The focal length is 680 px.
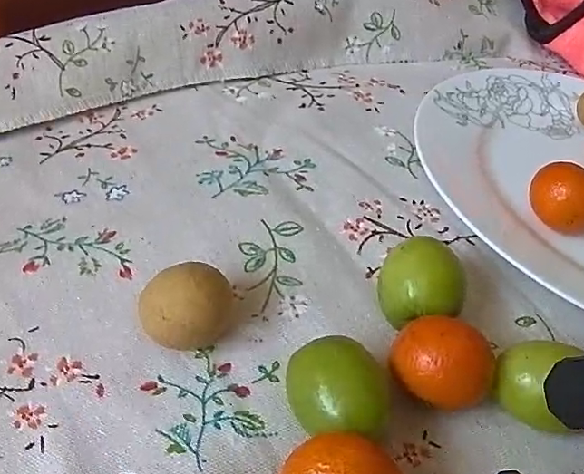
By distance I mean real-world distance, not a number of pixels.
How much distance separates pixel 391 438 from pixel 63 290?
12.0cm

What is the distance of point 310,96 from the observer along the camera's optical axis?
0.329 metres

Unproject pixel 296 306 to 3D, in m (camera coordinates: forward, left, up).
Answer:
(0.225, -0.001, -0.023)

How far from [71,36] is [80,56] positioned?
0.012m

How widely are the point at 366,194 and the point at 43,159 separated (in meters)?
0.140

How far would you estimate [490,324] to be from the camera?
225mm

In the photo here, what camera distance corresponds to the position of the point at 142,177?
0.273 metres

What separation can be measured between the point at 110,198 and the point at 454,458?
16.3cm

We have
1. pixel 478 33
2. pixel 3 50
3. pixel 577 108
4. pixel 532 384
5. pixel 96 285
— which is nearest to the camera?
pixel 532 384

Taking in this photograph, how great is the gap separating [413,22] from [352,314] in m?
0.213

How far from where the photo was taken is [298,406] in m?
0.182

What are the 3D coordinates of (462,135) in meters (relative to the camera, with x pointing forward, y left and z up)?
(0.295, -0.075, 0.047)

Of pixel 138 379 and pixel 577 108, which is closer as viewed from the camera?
pixel 138 379

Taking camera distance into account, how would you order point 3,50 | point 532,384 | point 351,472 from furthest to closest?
point 3,50 → point 532,384 → point 351,472

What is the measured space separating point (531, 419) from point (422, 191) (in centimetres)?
11.8

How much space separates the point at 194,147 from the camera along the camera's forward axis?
291 mm

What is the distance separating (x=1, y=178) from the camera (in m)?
0.271

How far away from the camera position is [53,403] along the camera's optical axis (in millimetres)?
193

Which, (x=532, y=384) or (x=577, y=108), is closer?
(x=532, y=384)

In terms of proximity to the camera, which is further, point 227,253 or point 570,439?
point 227,253

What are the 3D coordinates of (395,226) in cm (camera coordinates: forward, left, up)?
(25.9, -4.0, 0.4)

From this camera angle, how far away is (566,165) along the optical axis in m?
0.253

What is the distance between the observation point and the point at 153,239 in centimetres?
24.3
